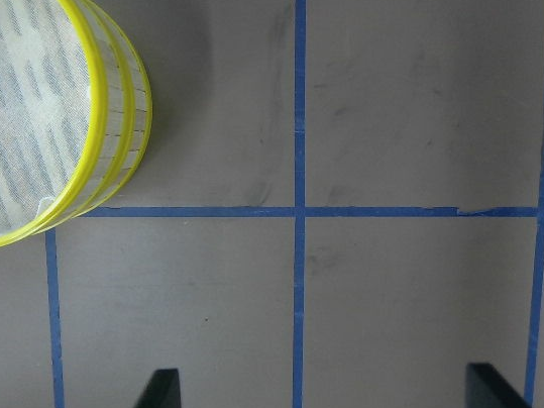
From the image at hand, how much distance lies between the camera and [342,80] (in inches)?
17.13

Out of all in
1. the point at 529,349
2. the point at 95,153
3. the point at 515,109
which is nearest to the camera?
the point at 95,153

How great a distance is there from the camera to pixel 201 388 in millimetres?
480

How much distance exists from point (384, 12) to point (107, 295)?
14.97 inches

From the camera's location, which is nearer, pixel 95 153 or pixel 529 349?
pixel 95 153

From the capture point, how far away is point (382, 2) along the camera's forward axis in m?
0.425

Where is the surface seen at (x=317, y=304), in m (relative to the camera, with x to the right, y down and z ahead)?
(0.045, 0.100, 0.464)

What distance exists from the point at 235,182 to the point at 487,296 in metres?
0.275

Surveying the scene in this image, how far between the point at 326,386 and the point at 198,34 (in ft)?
1.203

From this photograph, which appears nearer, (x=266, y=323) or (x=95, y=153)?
(x=95, y=153)

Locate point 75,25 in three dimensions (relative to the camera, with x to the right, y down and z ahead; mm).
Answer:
(-133, -120, 317)

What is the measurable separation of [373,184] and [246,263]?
146 millimetres

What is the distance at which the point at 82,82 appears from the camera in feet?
1.168

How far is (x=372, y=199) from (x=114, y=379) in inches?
12.51

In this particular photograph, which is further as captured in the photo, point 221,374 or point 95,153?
point 221,374

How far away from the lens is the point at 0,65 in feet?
1.177

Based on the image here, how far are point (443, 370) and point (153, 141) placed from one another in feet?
1.205

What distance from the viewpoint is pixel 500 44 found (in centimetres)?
42.7

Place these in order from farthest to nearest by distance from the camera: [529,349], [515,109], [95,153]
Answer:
1. [529,349]
2. [515,109]
3. [95,153]

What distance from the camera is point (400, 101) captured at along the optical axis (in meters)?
0.436

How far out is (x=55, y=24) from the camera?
35.0 cm

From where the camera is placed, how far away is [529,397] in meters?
0.471

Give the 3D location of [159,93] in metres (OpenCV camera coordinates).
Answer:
(-0.105, -0.104, 0.442)
